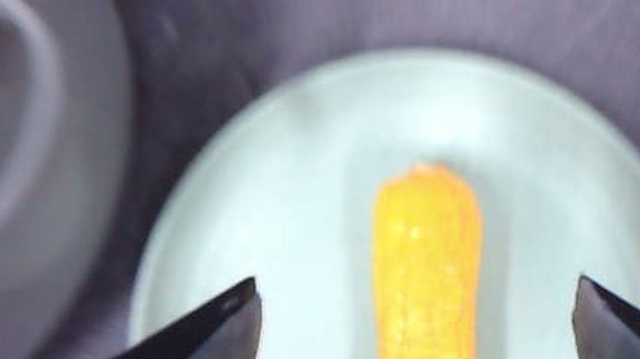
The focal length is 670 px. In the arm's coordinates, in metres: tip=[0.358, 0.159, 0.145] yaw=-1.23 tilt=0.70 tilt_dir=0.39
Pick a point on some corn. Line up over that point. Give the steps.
Corn: at (427, 316)
Spot straight below the gripper: (425, 333)
Error right in the picture ≈ 0.001 m
Error up in the picture ≈ 0.006 m
Picture right, in the arm's axes = (cos(yaw), sin(yaw)) = (cos(-1.23), sin(-1.23)) = (0.334, -0.942)
Picture up, in the arm's axes = (-sin(yaw), cos(yaw)) = (0.942, 0.334)
Move = error right × picture right + error up × picture up = 0.001 × (0.334, -0.942) + 0.006 × (0.942, 0.334) = (0.006, 0.001) m
New position = tip + move = (0.358, 0.159) + (0.006, 0.001) = (0.364, 0.160) m
Length of the move = √(0.006² + 0.001²) = 0.006 m
Lined up before the move (within 0.02 m)? 0.006 < 0.02, so yes
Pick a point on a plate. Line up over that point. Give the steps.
Plate: at (603, 182)
Spot straight below the gripper: (425, 333)
Error right in the picture ≈ 0.066 m
Error up in the picture ≈ 0.058 m
Picture right, in the arm's axes = (cos(yaw), sin(yaw)) = (cos(-1.23), sin(-1.23)) = (0.334, -0.942)
Picture up, in the arm's axes = (-sin(yaw), cos(yaw)) = (0.942, 0.334)
Move = error right × picture right + error up × picture up = 0.066 × (0.334, -0.942) + 0.058 × (0.942, 0.334) = (0.077, -0.043) m
New position = tip + move = (0.358, 0.159) + (0.077, -0.043) = (0.435, 0.116) m
Length of the move = √(0.077² + (-0.043)²) = 0.088 m
Lined up before the move (within 0.02 m)? 0.088 ≥ 0.02, so no
